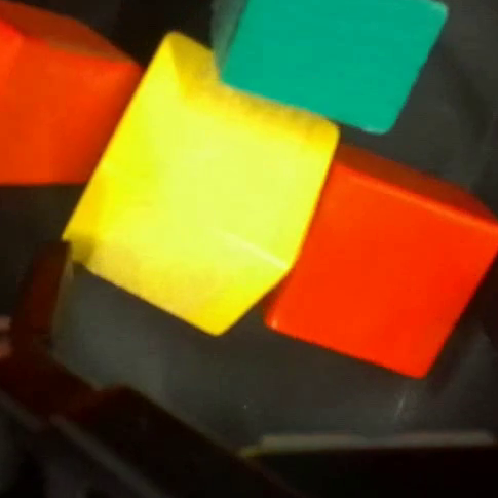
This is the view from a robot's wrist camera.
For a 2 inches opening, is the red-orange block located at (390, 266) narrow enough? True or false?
true
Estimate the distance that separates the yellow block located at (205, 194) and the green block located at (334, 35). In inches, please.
Roughly 1.5 inches.
